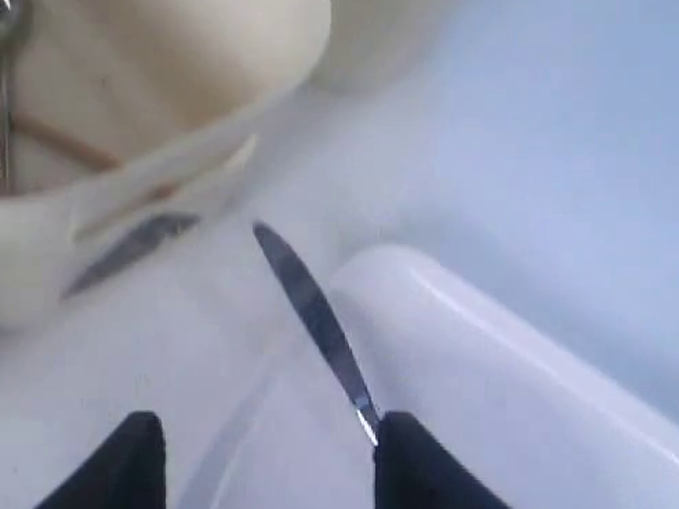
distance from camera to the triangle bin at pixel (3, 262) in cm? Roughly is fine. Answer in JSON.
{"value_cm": 21}
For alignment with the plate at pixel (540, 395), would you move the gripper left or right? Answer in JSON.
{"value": "right"}
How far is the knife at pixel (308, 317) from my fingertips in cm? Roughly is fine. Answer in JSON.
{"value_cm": 23}
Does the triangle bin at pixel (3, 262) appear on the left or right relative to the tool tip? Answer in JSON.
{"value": "left"}
